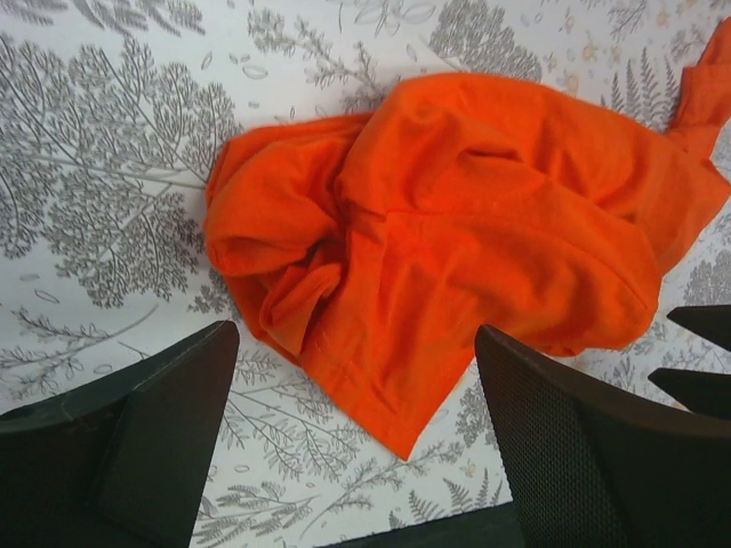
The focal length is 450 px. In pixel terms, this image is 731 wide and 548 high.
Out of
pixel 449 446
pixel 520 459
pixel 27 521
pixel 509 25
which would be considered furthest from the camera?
pixel 449 446

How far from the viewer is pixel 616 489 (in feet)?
0.220

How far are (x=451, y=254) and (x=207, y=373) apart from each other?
0.511 feet

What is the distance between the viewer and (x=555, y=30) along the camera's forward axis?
0.924 ft

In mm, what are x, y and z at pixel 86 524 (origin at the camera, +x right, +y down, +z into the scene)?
(-44, 40, 71)

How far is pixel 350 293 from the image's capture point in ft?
0.652

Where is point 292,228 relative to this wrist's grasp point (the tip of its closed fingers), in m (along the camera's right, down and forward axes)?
(-0.026, -0.039, 0.042)

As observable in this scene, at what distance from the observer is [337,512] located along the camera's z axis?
28.1cm

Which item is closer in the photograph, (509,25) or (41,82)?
(41,82)

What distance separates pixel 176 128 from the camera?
188 mm

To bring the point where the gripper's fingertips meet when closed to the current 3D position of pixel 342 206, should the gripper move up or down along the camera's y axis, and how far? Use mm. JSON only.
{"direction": "up", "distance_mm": 50}

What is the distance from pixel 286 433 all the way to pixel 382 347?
71 millimetres

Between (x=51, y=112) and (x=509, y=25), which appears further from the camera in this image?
(x=509, y=25)

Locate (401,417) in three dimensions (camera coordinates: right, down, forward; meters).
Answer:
(0.028, 0.088, 0.283)

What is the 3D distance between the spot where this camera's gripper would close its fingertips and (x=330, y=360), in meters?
0.066

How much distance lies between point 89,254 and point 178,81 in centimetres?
8.0

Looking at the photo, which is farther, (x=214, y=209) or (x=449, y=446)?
(x=449, y=446)

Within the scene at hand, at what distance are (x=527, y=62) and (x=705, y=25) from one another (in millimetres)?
211

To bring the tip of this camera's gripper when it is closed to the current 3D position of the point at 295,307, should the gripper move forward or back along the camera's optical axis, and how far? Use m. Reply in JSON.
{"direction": "forward", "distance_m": 0.044}

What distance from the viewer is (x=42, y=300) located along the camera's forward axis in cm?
17.8

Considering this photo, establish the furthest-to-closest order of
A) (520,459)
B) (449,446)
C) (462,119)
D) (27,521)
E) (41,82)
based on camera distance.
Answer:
(449,446)
(462,119)
(41,82)
(520,459)
(27,521)

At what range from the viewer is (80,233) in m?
0.179

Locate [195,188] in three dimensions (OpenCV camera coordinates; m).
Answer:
(-0.071, -0.039, 0.197)

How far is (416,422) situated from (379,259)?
0.140 metres

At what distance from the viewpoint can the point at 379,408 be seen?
0.273 meters

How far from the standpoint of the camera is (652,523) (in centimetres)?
6.3

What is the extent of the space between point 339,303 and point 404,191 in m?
0.064
